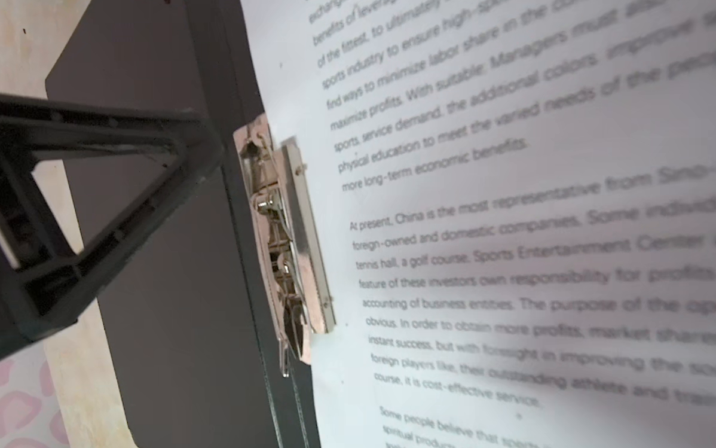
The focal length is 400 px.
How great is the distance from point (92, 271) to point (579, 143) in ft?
0.43

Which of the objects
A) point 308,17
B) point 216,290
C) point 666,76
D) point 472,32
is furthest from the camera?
point 216,290

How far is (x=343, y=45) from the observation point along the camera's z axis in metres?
0.13

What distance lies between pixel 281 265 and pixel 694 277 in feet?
0.41

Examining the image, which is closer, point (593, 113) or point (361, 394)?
point (593, 113)

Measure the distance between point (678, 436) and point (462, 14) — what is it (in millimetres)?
105

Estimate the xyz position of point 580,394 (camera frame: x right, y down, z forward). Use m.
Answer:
(0.056, 0.041, 0.103)

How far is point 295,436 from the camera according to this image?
0.586ft

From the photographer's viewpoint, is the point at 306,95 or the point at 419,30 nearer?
the point at 419,30

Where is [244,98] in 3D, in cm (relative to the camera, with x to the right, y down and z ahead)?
(-4.7, -4.7, 16.6)

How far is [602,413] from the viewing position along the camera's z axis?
0.331ft

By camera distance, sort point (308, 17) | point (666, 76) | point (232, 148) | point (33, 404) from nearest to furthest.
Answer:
point (666, 76) → point (308, 17) → point (232, 148) → point (33, 404)

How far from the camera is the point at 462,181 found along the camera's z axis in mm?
114

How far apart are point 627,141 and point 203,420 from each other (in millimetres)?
251

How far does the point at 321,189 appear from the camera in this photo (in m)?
0.15

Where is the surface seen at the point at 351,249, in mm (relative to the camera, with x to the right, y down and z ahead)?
(-3, 9, 142)

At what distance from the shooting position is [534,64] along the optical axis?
3.92 inches

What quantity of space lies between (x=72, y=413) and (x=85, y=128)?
53.7 centimetres

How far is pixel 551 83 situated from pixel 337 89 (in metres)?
0.06

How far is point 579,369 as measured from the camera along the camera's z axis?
10.3 centimetres

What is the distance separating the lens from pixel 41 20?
312 mm

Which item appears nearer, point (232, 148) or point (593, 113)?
point (593, 113)

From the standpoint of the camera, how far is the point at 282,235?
0.522 feet
